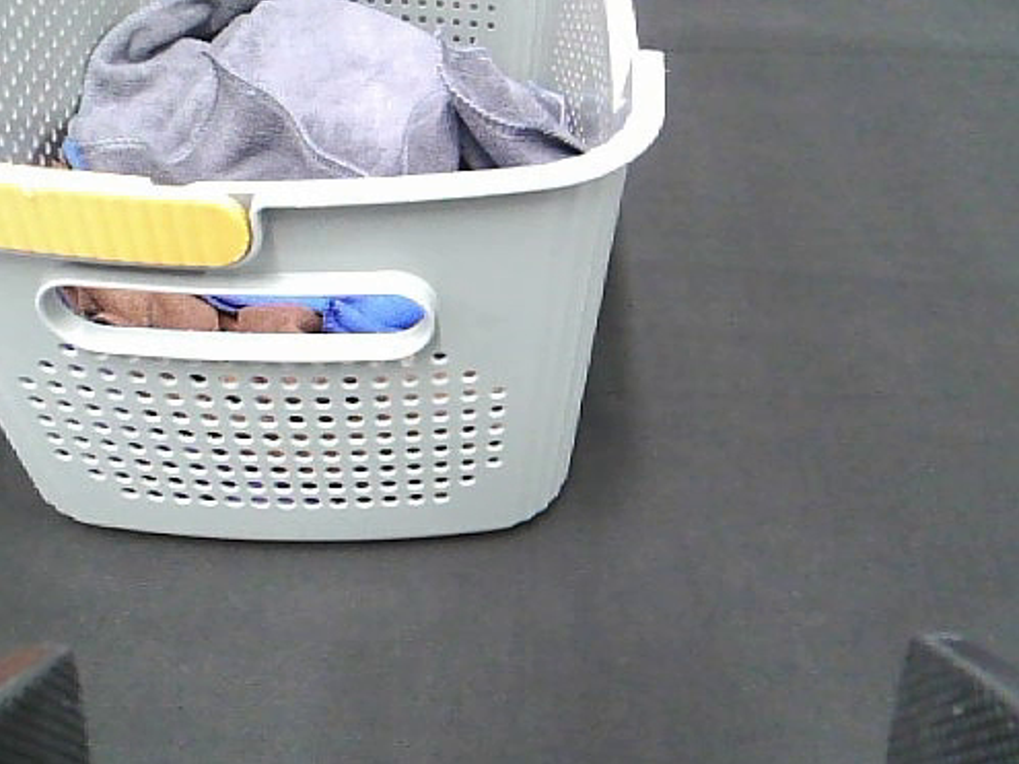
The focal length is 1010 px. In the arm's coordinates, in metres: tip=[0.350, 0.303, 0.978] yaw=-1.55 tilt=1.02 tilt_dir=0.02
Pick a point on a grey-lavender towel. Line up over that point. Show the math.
Grey-lavender towel: pixel (309, 91)
Going straight down, the gripper lands: below the picture
Error right in the picture ≈ -0.084 m
Error up in the picture ≈ 0.396 m
Picture right, in the arm's axes = (cos(yaw), sin(yaw)) = (cos(-1.55), sin(-1.55)) = (0.021, -1.000)
Picture up, in the arm's axes = (-sin(yaw), cos(yaw)) = (1.000, 0.021)
Move = error right × picture right + error up × picture up = -0.084 × (0.021, -1.000) + 0.396 × (1.000, 0.021) = (0.394, 0.092) m
Goal = tip + move = (0.350, 0.303) + (0.394, 0.092) = (0.744, 0.395) m
Distance to move = √(0.394² + 0.092²) = 0.405 m
Lined up to begin with (within 0.02 m)? 0.405 ≥ 0.02, so no
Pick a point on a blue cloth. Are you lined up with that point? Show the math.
Blue cloth: pixel (373, 316)
Going straight down, the gripper lands: below the picture
Error right in the picture ≈ -0.044 m
Error up in the picture ≈ 0.256 m
Picture right, in the arm's axes = (cos(yaw), sin(yaw)) = (cos(-1.55), sin(-1.55)) = (0.021, -1.000)
Picture up, in the arm's axes = (-sin(yaw), cos(yaw)) = (1.000, 0.021)
Move = error right × picture right + error up × picture up = -0.044 × (0.021, -1.000) + 0.256 × (1.000, 0.021) = (0.255, 0.049) m
Goal = tip + move = (0.350, 0.303) + (0.255, 0.049) = (0.605, 0.352) m
Distance to move = √(0.255² + 0.049²) = 0.260 m
Lined up (within 0.02 m)? 0.260 ≥ 0.02, so no
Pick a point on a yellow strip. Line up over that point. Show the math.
Yellow strip: pixel (40, 204)
Going straight down, the gripper lands: below the picture
Error right in the picture ≈ -0.119 m
Error up in the picture ≈ 0.173 m
Picture right, in the arm's axes = (cos(yaw), sin(yaw)) = (cos(-1.55), sin(-1.55)) = (0.021, -1.000)
Picture up, in the arm's axes = (-sin(yaw), cos(yaw)) = (1.000, 0.021)
Move = error right × picture right + error up × picture up = -0.119 × (0.021, -1.000) + 0.173 × (1.000, 0.021) = (0.171, 0.123) m
Goal = tip + move = (0.350, 0.303) + (0.171, 0.123) = (0.521, 0.426) m
Distance to move = √(0.171² + 0.123²) = 0.211 m
Lined up to begin with (within 0.02 m)? 0.211 ≥ 0.02, so no
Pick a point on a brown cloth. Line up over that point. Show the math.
Brown cloth: pixel (171, 311)
Going straight down, the gripper lands: below the picture
Error right in the picture ≈ -0.130 m
Error up in the picture ≈ 0.262 m
Picture right, in the arm's axes = (cos(yaw), sin(yaw)) = (cos(-1.55), sin(-1.55)) = (0.021, -1.000)
Picture up, in the arm's axes = (-sin(yaw), cos(yaw)) = (1.000, 0.021)
Move = error right × picture right + error up × picture up = -0.130 × (0.021, -1.000) + 0.262 × (1.000, 0.021) = (0.259, 0.136) m
Goal = tip + move = (0.350, 0.303) + (0.259, 0.136) = (0.609, 0.439) m
Distance to move = √(0.259² + 0.136²) = 0.293 m
Lined up to begin with (within 0.02 m)? 0.293 ≥ 0.02, so no
